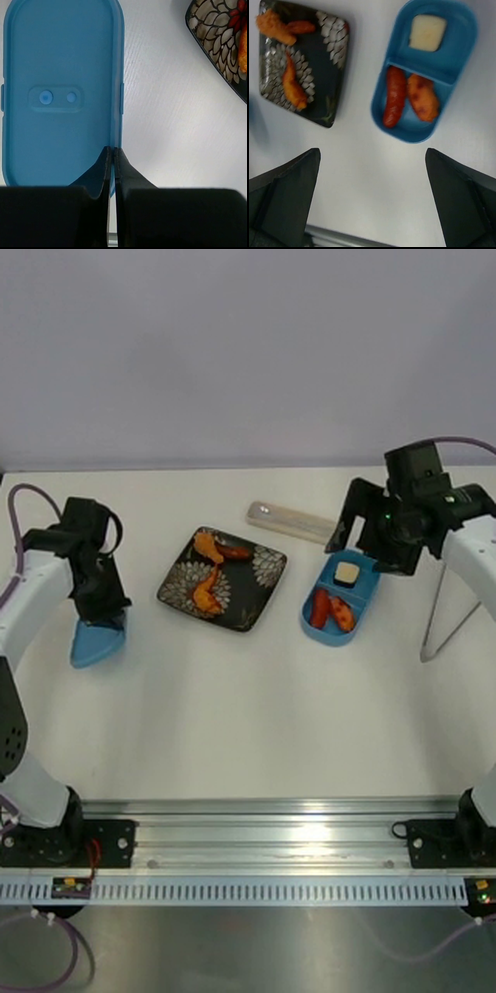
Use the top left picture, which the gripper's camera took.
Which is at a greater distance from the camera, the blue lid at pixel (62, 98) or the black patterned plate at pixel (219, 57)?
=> The black patterned plate.
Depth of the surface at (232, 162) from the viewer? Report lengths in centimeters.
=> 31.4 cm.
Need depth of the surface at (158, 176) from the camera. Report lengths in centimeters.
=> 30.5 cm.
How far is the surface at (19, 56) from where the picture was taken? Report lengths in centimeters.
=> 15.8 cm.
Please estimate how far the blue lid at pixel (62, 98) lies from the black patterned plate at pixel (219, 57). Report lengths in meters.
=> 0.158 m.
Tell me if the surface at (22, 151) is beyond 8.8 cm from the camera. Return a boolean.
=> True
